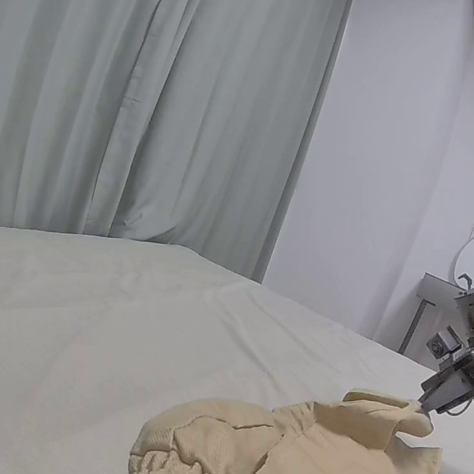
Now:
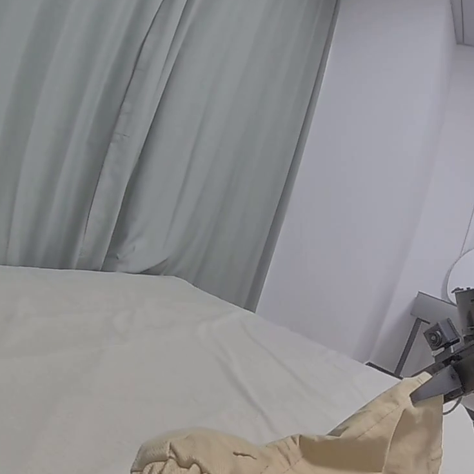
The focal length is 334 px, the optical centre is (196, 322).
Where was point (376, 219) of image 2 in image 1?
[386, 198]
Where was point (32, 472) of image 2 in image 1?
[36, 414]
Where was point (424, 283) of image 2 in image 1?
[432, 265]
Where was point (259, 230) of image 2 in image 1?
[268, 204]
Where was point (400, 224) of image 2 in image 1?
[410, 204]
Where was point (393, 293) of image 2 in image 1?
[399, 275]
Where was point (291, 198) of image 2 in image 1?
[301, 173]
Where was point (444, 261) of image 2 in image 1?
[452, 245]
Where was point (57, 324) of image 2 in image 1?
[63, 282]
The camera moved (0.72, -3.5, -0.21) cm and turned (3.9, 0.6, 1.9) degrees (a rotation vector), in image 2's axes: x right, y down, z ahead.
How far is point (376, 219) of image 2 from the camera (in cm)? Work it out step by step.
Same point in image 1: (386, 198)
Lens distortion: too large to triangulate
Estimated depth ≈ 189.1 cm
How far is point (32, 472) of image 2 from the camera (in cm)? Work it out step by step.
Same point in image 1: (36, 414)
Lens distortion: too large to triangulate
Estimated depth ≈ 30.5 cm
